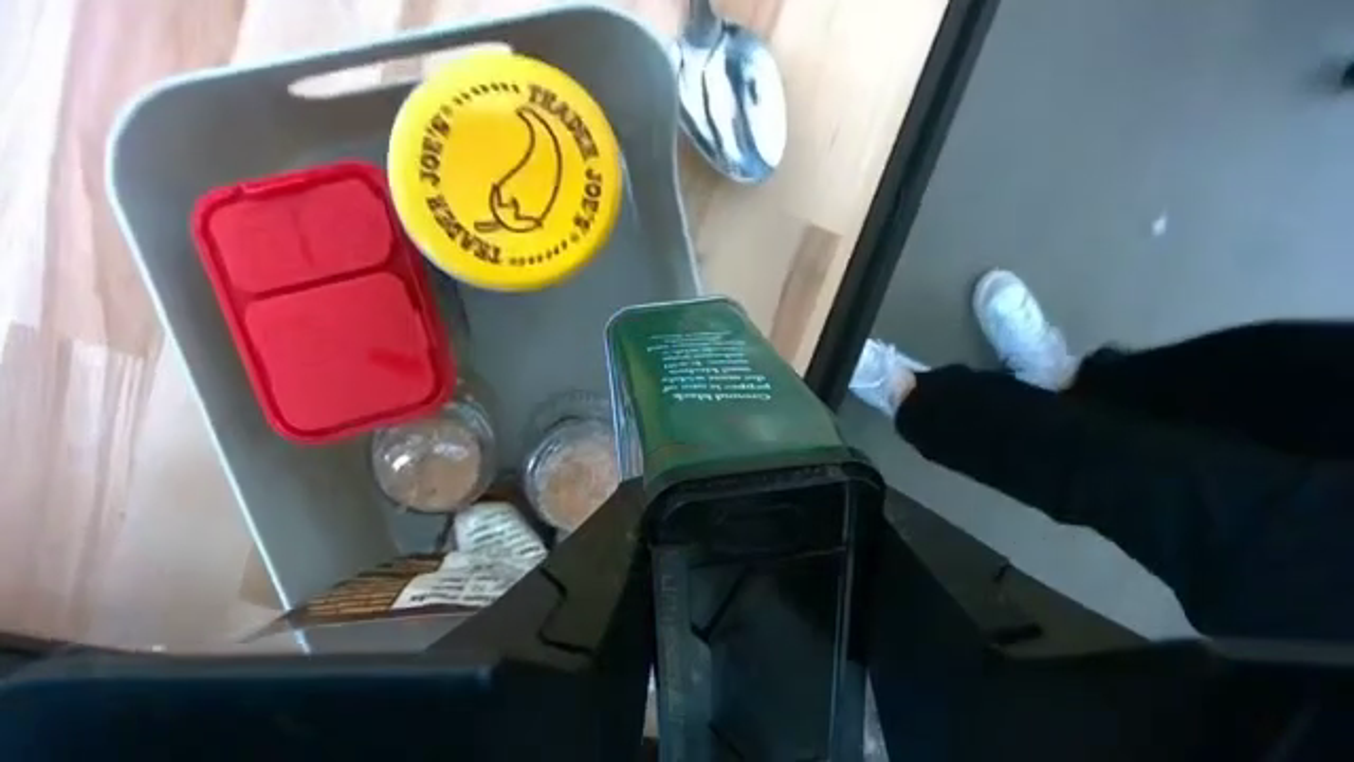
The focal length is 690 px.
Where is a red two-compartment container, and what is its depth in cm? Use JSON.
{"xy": [312, 263], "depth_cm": 16.5}
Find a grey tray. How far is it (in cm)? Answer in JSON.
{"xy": [218, 128], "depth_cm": 18.1}
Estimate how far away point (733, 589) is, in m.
0.091
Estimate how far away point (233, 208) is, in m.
0.159
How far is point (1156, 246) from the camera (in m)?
1.282
